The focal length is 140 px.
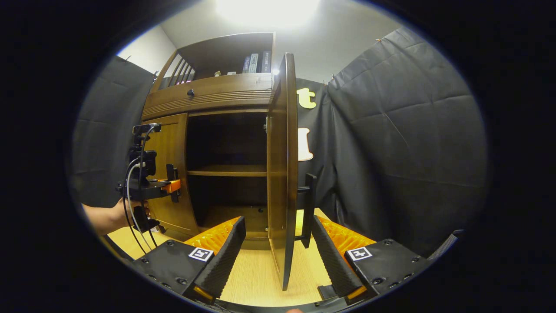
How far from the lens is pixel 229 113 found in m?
0.407

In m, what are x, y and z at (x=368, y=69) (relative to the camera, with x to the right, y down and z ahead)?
(0.622, -0.712, 0.622)

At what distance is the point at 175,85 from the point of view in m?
0.371

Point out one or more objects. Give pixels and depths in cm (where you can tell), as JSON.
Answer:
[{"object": "pale wooden table", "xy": [260, 273]}, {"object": "wooden shoe cabinet", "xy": [217, 95], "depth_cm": 39.0}]

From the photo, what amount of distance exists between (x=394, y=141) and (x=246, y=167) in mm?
746

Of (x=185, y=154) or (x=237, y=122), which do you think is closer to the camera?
(x=185, y=154)

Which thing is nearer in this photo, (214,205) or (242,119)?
(242,119)

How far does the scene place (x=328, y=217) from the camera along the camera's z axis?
1.113 meters

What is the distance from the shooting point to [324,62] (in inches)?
51.08

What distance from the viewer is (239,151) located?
0.747 metres

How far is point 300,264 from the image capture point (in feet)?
1.236

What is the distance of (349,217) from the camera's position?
0.881 m

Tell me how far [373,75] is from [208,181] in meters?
1.330

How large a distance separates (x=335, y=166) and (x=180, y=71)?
137.6 cm

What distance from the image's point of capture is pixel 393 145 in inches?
21.71

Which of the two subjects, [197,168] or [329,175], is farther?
[329,175]

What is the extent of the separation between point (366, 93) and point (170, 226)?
1.374 m

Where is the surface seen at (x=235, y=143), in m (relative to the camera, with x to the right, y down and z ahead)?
(-0.239, -0.103, 0.741)
